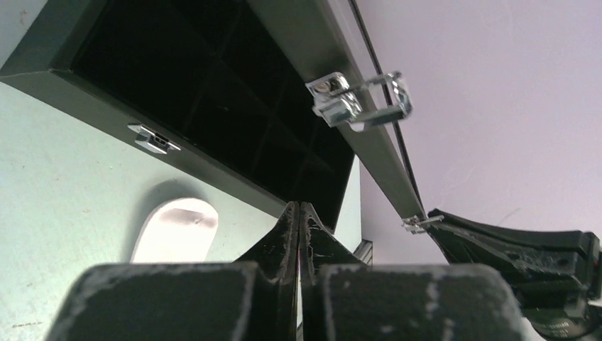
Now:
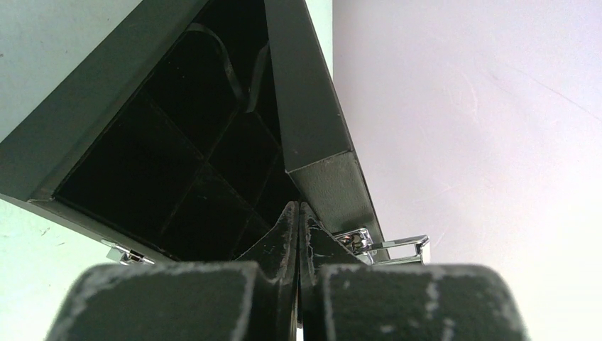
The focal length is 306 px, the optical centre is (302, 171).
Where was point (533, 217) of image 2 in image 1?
[571, 140]
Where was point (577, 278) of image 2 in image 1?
out of view
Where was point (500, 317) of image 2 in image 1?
on the gripper
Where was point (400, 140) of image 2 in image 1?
[426, 71]
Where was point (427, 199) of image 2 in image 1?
[455, 132]
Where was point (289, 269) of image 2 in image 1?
on the gripper
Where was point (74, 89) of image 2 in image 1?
out of view
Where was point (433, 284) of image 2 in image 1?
on the gripper
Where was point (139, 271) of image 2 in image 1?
on the gripper
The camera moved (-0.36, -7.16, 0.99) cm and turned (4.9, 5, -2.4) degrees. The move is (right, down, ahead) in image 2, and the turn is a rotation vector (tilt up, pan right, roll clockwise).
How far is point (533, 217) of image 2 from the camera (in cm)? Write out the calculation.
In image 1: (571, 140)
Lens distortion: small
Without the rotation = (571, 140) rotated by (-4.9, -5, 2.4) degrees = (527, 177)
Parallax in y = 177 - 217 = -40 px
Pixels from centre = 177 - 171 = 6 px
Depth = (focal length * move down - pixels from centre * move ahead) / parallax = (306 * (-7.16) - 6 * 0.99) / (-40) = (-2190.96 - 5.94) / (-40) = -2196.9 / (-40) = 54.9 cm
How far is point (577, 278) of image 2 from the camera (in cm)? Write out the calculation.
In image 1: out of view, so can't triangulate
Depth ~ 54.0 cm
